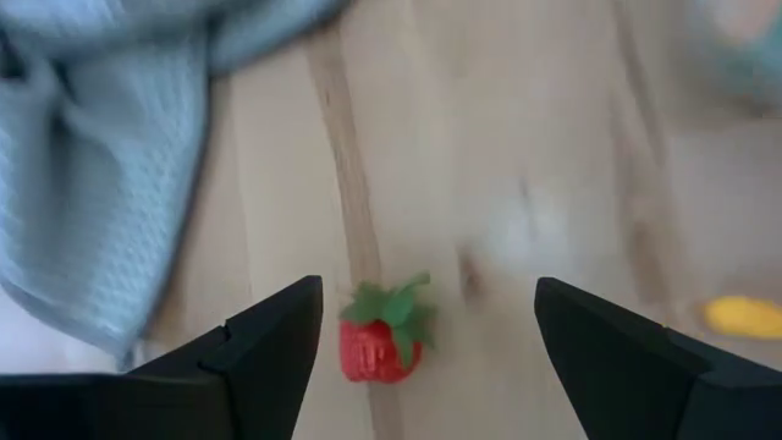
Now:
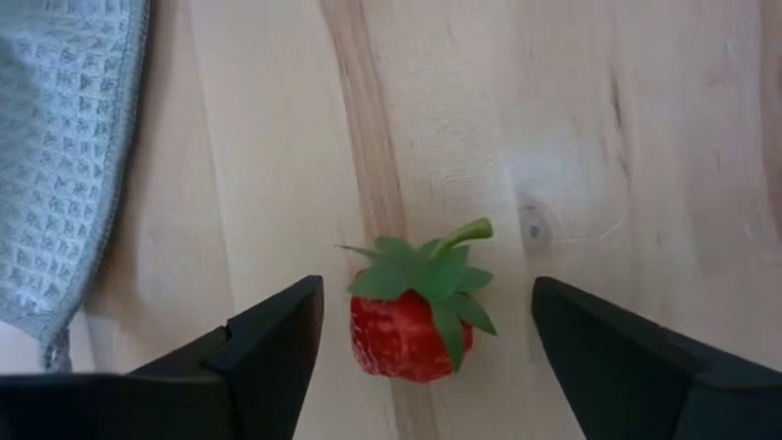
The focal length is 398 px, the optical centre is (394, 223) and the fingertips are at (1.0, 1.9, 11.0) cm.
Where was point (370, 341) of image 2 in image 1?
[352, 354]
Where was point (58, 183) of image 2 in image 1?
[131, 243]
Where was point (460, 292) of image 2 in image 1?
[411, 320]
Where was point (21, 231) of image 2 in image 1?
[100, 276]
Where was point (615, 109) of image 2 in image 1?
[524, 199]
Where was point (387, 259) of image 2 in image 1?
[364, 298]
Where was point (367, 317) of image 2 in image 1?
[349, 337]
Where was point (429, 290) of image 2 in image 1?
[390, 318]
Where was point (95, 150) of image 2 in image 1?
[162, 219]
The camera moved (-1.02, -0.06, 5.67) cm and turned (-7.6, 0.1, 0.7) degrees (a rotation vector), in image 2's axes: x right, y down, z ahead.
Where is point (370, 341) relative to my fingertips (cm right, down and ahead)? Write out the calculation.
In image 1: (352, 354)
Lens distortion: small
Without the rotation = (352, 354) rotated by (7.6, -0.1, -0.7) degrees = (354, 298)
Shift in y = 298 − 341 = -43 px
Pixels from centre = 298 − 223 = 75 px
Depth = (focal length × move down − pixels from centre × move ahead) / shift = (398 × (-0.06) − 75 × 5.67) / (-43) = (-23.88 − 425.25) / (-43) = -449.13 / (-43) = 10.4 cm
Right of the camera = (x − centre x) × depth / focal length = (370 − 394) × 10.4 / 398 = -0.6 cm
Down from the camera = (y − centre y) × depth / focal length = (341 − 223) × 10.4 / 398 = 3.1 cm
From the fingertips = (right, down, depth) − fingertips = (-0.6, 3.1, 10.4) − (1.0, 1.9, 11.0) = (-1.6, 1.2, -0.6) cm
Would the fingertips close on that exact spot? yes
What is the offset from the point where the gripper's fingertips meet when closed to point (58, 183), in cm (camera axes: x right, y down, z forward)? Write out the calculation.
In image 1: (131, 243)
Lens distortion: small
Without the rotation = (131, 243) rotated by (7.6, -0.1, -0.7) degrees = (130, 193)
Shift in x = 130 − 58 = 72 px
Pixels from centre = 130 − 394 = -264 px
Depth = (focal length × move right − pixels from centre × move ahead) / shift = (398 × (-1.02) − (-264) × 5.67) / 72 = (-405.96 − (-1496.88)) / 72 = 1090.92 / 72 = 15.2 cm
Right of the camera ≈ -13.1 cm
Down from the camera ≈ -1.5 cm
From the fingertips = (right, down, depth) − fingertips = (-13.1, -1.5, 15.2) − (1.0, 1.9, 11.0) = (-14.1, -3.4, 4.2) cm
Would the fingertips close on that exact spot? no
